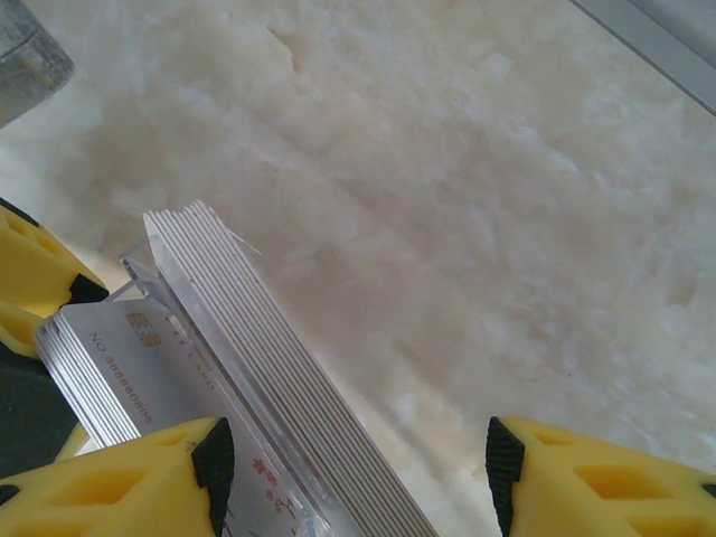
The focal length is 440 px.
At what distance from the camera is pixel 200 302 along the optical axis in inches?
3.63

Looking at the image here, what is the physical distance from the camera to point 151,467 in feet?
0.226

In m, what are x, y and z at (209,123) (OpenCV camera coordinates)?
(-0.072, -0.073, 0.213)

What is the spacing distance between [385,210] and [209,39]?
0.401 ft

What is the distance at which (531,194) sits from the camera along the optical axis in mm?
214

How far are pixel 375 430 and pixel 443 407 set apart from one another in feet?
0.109

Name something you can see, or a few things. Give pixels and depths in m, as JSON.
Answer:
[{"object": "credit cards", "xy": [263, 375], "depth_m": 0.092}]

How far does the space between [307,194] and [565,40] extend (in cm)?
15.3

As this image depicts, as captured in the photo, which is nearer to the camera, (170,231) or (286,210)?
(170,231)

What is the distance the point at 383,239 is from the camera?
0.210 metres

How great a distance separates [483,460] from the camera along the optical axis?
202 millimetres

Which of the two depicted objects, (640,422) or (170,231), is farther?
(640,422)

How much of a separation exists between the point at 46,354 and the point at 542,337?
193 millimetres

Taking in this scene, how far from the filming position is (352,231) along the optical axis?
0.210 metres

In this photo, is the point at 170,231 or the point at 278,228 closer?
the point at 170,231

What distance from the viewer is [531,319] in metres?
0.209

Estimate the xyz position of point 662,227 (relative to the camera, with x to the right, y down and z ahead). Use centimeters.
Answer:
(15.0, -2.2, 21.4)

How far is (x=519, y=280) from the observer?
0.689 ft
